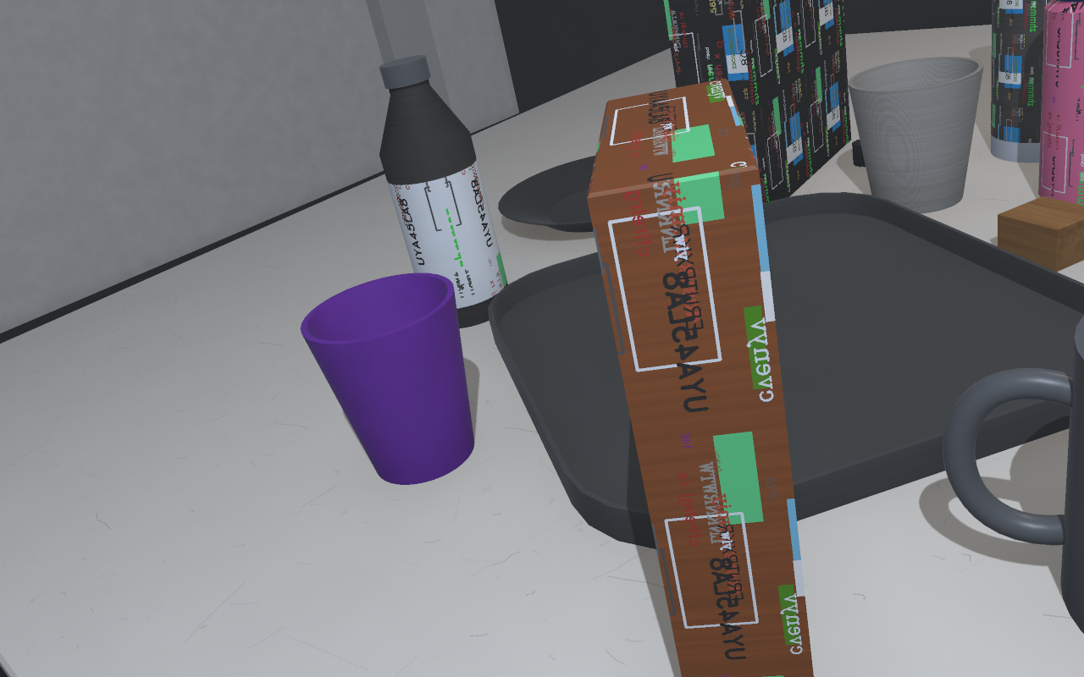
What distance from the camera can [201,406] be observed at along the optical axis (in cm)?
58.6

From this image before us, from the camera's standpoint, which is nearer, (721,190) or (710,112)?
(721,190)

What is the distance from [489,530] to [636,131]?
8.79 inches

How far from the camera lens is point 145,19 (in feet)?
9.774

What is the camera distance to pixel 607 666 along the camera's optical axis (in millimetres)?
320

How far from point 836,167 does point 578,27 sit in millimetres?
1177

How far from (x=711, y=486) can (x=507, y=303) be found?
388 mm

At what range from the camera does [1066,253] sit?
50.2cm

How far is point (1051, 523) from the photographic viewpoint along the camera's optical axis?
298 millimetres

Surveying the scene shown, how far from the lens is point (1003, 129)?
0.663 metres

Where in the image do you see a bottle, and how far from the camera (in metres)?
[439, 190], 0.567 metres

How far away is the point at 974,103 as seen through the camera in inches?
23.03

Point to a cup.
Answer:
[917, 129]

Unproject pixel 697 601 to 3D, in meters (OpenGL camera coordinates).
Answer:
(0.044, -0.074, -0.251)

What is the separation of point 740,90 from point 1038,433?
335 mm

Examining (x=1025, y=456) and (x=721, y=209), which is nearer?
(x=721, y=209)

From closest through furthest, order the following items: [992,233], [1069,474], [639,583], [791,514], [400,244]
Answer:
[791,514], [1069,474], [639,583], [992,233], [400,244]

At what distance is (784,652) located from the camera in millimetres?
256

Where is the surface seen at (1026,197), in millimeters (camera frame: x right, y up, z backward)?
(327, 95, -604)
